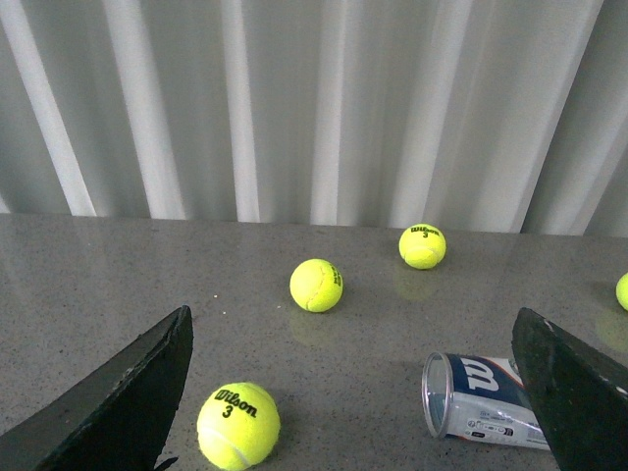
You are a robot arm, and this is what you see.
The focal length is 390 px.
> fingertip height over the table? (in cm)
27.3 cm
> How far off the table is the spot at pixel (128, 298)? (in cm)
0.0 cm
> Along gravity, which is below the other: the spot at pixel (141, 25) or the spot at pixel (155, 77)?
the spot at pixel (155, 77)
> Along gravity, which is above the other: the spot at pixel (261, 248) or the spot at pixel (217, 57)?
the spot at pixel (217, 57)
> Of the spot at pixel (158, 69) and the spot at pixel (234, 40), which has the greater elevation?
the spot at pixel (234, 40)
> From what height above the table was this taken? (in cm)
34.3 cm
